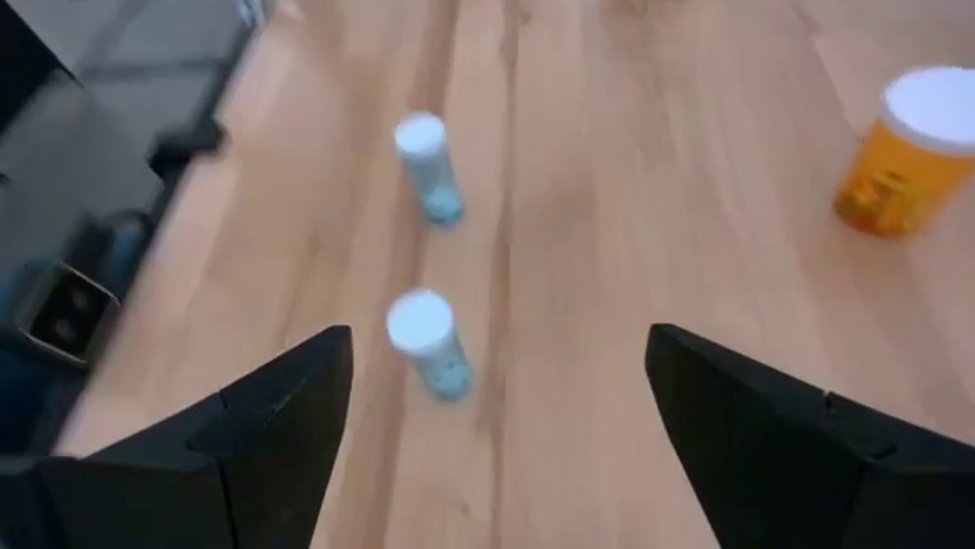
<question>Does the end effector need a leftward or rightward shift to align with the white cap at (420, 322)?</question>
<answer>left</answer>
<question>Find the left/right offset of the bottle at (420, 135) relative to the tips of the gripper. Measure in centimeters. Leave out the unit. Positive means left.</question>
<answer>+2.4</answer>
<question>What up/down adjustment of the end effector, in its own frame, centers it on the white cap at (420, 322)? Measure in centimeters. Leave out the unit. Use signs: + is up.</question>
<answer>-4.3</answer>
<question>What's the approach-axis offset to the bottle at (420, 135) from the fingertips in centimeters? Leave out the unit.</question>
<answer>17.5</answer>
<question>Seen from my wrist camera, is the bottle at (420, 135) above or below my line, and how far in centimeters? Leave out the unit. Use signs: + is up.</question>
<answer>+1.7</answer>
